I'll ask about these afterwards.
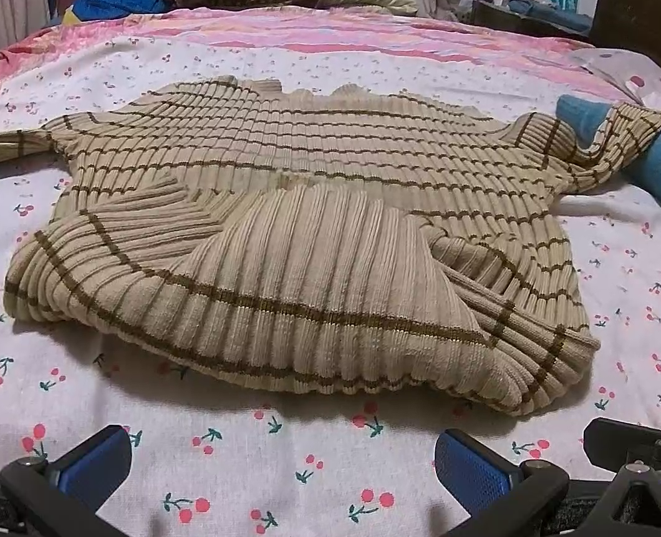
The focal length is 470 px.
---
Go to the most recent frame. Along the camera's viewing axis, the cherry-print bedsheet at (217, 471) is seventeen centimetres out.
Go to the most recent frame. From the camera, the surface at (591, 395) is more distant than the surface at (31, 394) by three centimetres.
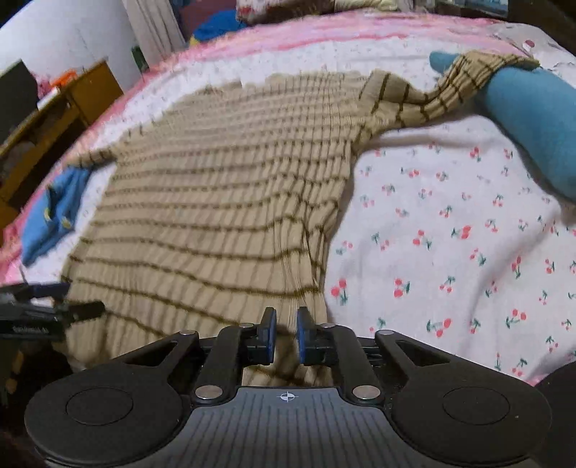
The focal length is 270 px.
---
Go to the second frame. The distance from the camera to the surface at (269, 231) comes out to twenty-one centimetres.
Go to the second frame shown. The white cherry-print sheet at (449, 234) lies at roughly eighteen centimetres from the camera.
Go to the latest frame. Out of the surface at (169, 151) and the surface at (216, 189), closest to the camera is the surface at (216, 189).
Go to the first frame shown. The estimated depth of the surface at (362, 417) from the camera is twenty centimetres.
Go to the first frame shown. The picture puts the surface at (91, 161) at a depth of thirty-one centimetres.
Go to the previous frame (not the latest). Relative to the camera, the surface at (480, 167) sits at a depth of thirty-six centimetres.
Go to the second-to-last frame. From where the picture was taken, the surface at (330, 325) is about eighteen centimetres away.
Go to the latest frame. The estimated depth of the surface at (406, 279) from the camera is seventeen centimetres.
